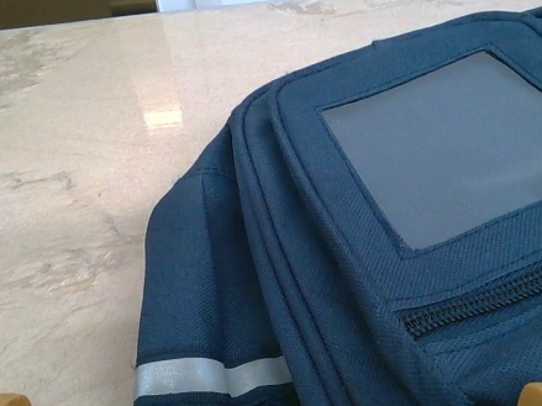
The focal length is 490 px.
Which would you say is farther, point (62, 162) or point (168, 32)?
point (168, 32)

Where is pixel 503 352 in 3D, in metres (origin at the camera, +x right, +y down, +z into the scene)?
(0.051, 0.033, 0.104)

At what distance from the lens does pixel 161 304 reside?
14.7 centimetres

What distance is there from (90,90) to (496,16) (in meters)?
0.25

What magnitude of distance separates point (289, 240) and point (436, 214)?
0.141 feet

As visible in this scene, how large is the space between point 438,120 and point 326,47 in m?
0.19

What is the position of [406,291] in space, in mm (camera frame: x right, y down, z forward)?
(34, 22, 120)

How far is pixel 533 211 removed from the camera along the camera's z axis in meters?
0.13

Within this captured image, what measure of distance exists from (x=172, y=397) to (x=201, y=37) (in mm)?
299

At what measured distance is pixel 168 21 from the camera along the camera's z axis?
392 mm

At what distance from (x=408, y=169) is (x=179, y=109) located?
18.6 cm

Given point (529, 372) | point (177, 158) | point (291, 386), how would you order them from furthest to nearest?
point (177, 158)
point (291, 386)
point (529, 372)

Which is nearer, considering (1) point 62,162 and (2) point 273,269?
(2) point 273,269

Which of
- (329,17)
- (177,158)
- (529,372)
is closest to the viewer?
(529,372)

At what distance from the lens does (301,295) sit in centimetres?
13.2

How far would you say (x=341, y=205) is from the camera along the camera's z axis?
0.14 m

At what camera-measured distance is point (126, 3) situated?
1.675 ft

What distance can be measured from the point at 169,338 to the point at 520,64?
16.1 cm

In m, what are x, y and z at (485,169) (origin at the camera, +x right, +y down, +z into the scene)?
(0.066, -0.010, 0.150)

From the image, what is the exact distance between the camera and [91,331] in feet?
0.64

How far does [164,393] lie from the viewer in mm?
128

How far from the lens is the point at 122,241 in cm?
22.8

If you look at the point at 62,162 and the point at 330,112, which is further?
the point at 62,162
